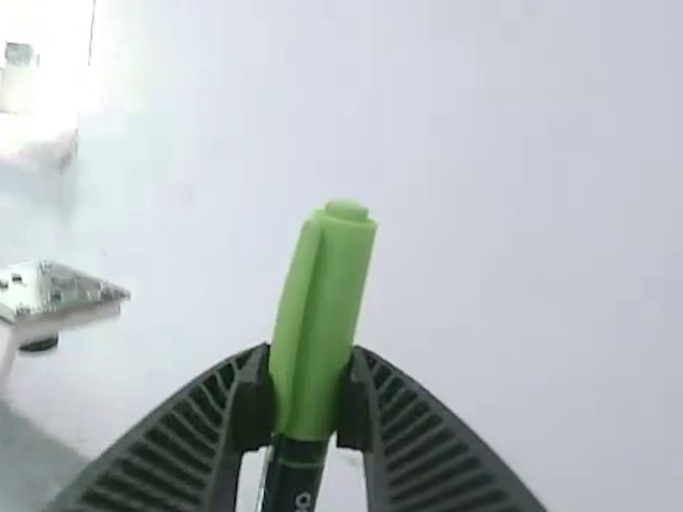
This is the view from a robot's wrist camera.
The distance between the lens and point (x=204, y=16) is 50.4 centimeters.
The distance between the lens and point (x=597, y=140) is 39.0 centimeters.
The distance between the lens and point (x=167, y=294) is 54.8 centimeters.
